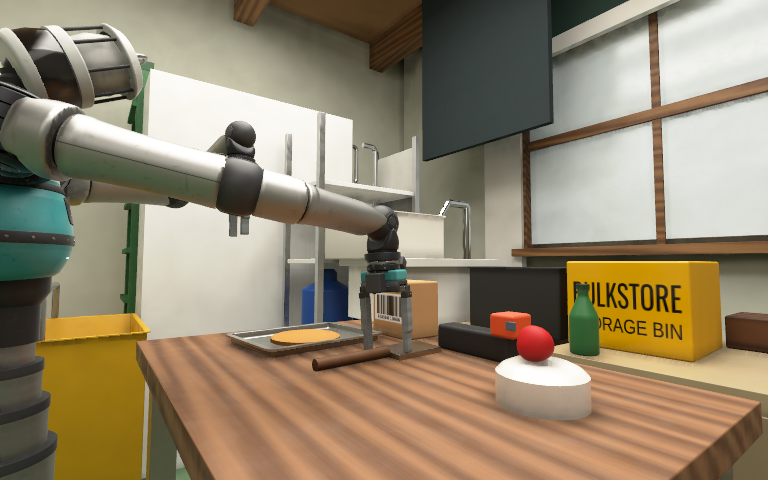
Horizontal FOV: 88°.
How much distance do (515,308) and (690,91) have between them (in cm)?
155.8

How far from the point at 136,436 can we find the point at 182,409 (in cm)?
111.1

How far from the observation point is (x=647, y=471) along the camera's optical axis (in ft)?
1.078

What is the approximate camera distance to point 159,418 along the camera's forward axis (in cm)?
82.0

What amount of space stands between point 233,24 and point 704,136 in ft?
9.875

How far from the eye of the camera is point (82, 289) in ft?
7.531

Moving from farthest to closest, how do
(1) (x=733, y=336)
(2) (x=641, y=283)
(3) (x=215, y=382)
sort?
(1) (x=733, y=336) → (2) (x=641, y=283) → (3) (x=215, y=382)

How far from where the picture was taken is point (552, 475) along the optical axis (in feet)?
1.056

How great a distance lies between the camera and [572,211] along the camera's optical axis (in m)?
2.393

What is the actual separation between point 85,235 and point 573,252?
111.97 inches

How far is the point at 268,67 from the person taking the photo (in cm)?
302.7

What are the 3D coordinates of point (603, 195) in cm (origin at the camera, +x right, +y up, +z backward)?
(125.0, 25.3, -225.1)

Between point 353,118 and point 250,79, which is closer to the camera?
point 250,79

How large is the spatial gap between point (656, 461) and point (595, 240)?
2.175 meters

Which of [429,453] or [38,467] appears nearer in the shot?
[429,453]

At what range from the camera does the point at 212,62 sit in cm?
278.4

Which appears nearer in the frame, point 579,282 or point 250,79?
point 579,282

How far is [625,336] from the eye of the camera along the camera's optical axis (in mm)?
1043

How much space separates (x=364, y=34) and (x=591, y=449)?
3695 mm

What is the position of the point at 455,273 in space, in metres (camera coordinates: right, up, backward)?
(0.281, -0.132, -1.553)

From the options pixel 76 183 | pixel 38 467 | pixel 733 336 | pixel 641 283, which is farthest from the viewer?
pixel 733 336

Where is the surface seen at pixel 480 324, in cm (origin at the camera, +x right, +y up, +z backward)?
(35.1, -30.7, -143.6)

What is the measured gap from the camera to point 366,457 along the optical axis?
35.0cm
